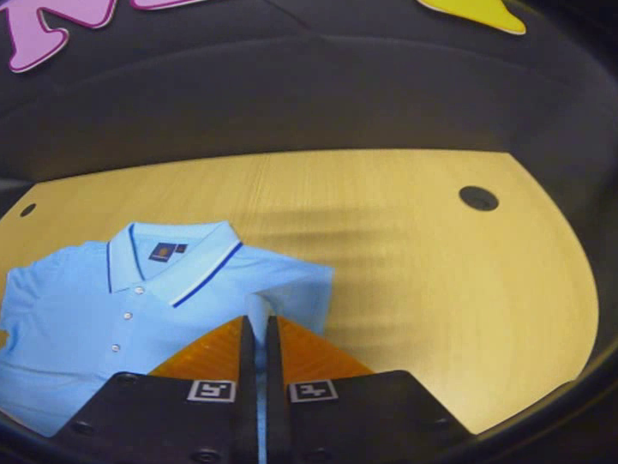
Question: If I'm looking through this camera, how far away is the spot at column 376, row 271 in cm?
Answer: It's roughly 28.1 centimetres from the lens.

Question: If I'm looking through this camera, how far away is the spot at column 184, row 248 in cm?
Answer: It's roughly 29.8 centimetres from the lens.

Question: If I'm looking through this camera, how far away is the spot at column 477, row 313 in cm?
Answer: It's roughly 23.4 centimetres from the lens.

